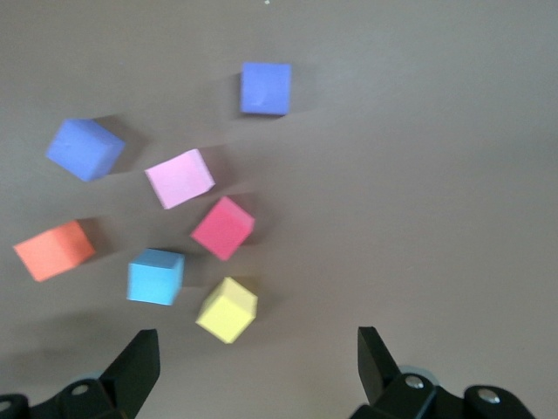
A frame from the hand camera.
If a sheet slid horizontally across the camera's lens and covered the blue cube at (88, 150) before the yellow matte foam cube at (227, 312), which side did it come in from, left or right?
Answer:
Left.
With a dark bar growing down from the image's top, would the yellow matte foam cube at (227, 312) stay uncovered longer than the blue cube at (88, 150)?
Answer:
Yes.
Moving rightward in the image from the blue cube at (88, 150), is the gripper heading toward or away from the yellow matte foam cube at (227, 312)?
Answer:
Toward.
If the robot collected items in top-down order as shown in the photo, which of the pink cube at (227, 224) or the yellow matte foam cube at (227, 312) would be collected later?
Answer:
The yellow matte foam cube.
